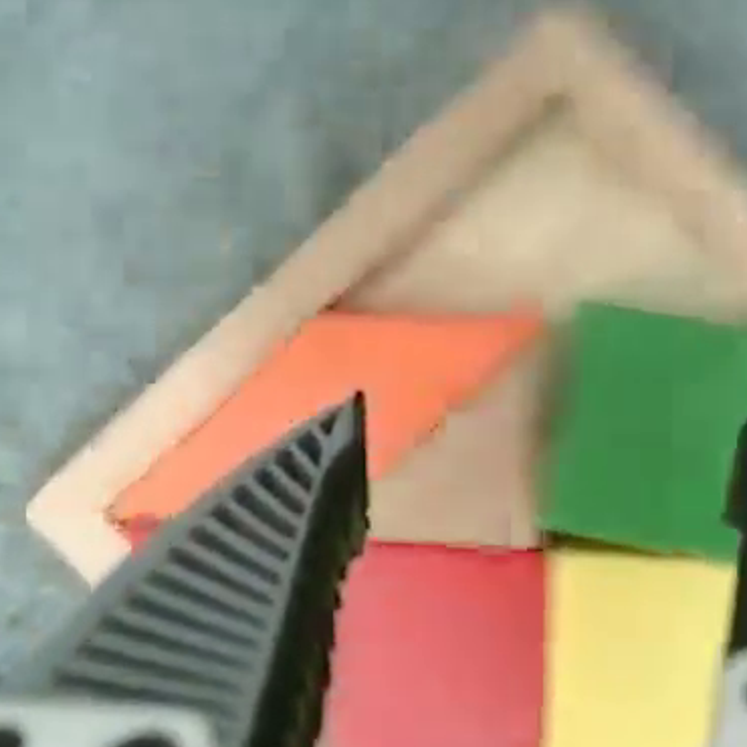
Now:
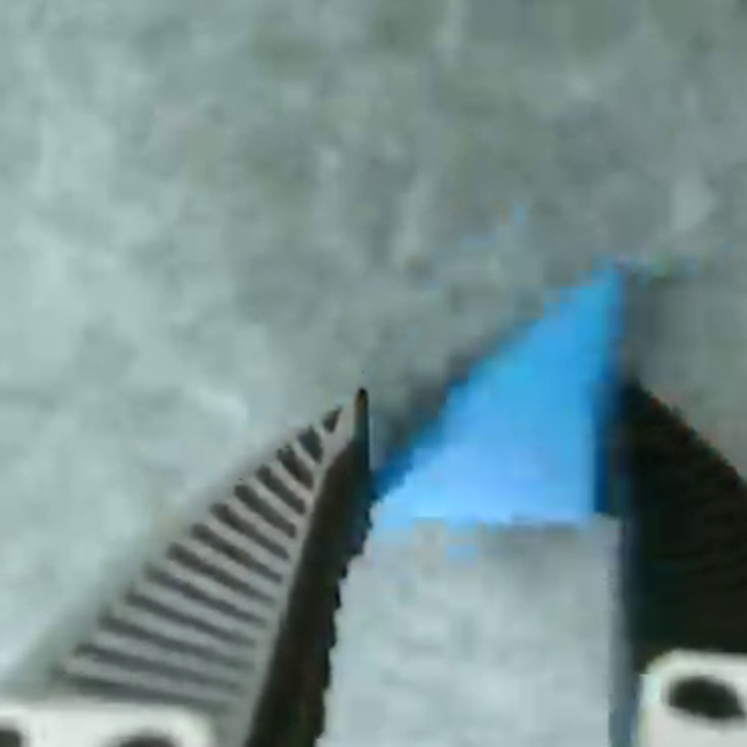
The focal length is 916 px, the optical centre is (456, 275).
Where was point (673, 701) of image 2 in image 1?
on the gripper
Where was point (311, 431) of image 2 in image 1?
on the gripper
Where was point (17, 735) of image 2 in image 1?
on the gripper
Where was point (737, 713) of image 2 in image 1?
on the gripper
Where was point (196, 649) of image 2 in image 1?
on the gripper
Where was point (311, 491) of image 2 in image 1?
on the gripper
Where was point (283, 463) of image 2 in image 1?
on the gripper
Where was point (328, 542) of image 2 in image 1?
on the gripper
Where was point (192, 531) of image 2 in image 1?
on the gripper
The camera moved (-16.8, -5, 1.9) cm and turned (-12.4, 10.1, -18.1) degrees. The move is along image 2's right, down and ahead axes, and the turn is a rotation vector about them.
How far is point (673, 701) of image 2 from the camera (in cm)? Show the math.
Match in image 1: it moves with the camera, so can't triangulate
Estimated depth ≈ 7.2 cm
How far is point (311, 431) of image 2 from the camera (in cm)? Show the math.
Match in image 1: it moves with the camera, so can't triangulate
Estimated depth ≈ 10.9 cm
